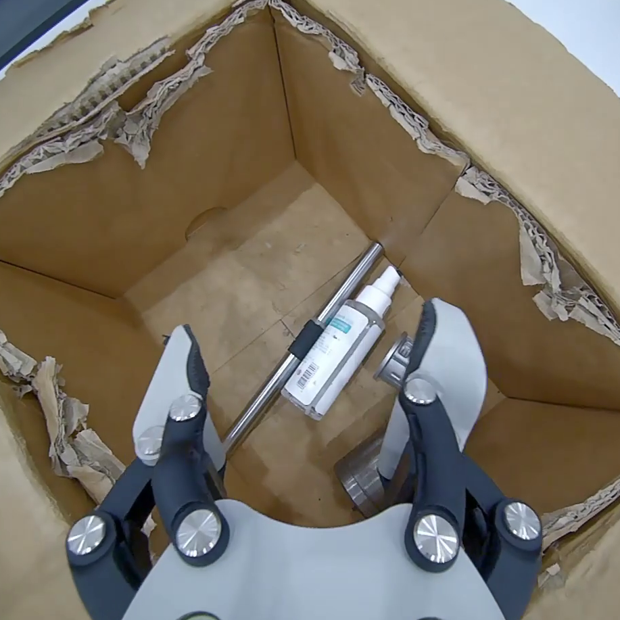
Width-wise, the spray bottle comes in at 40 mm.
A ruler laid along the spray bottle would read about 135 mm.
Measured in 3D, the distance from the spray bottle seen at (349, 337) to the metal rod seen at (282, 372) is 66 mm.
